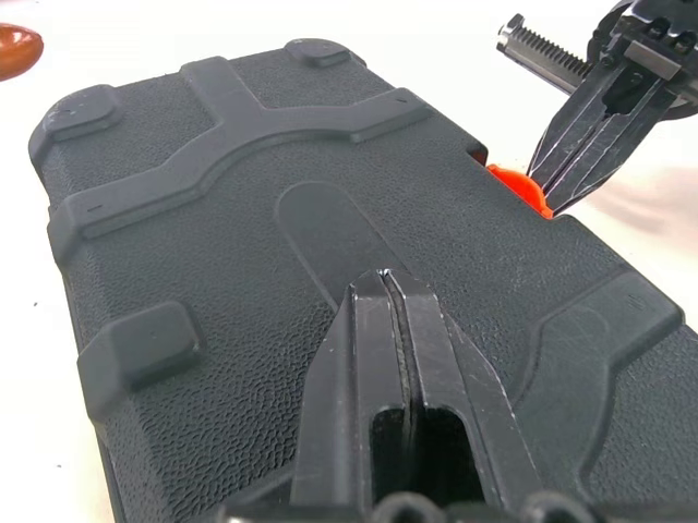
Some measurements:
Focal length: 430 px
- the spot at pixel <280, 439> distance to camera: 3.5 inches
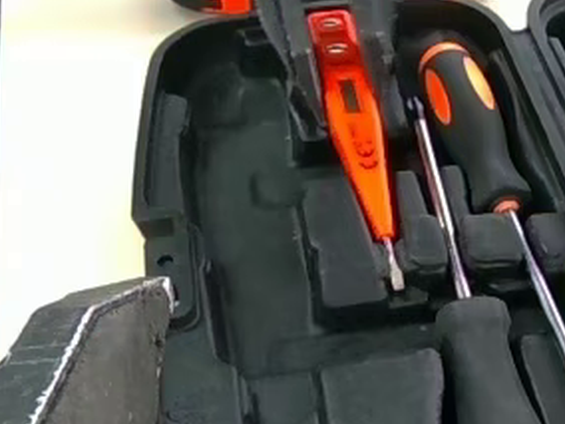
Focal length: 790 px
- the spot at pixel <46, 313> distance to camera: 3.1 inches
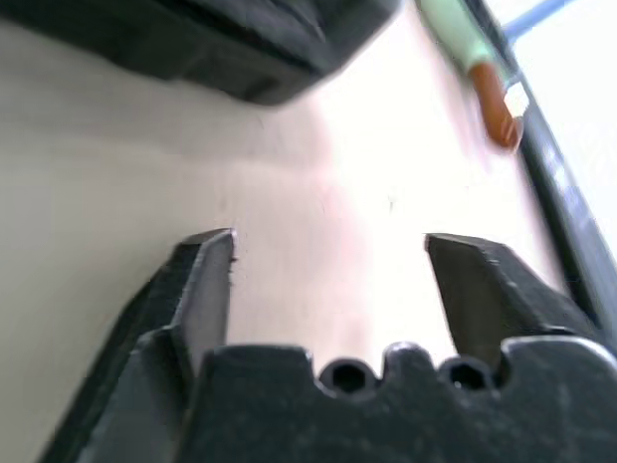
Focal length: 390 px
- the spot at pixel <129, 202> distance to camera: 3.7 inches
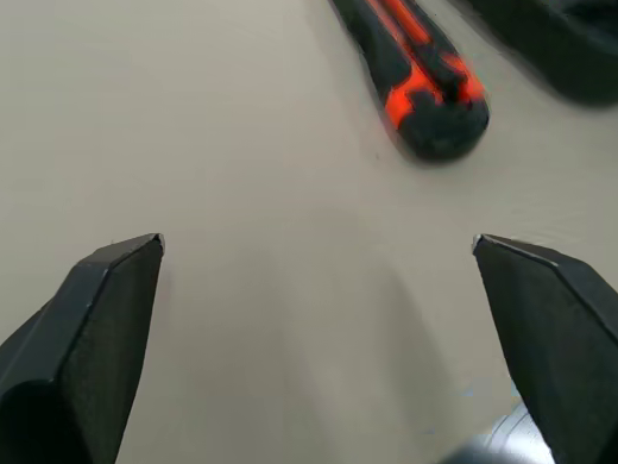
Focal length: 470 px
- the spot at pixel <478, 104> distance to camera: 6.6 inches
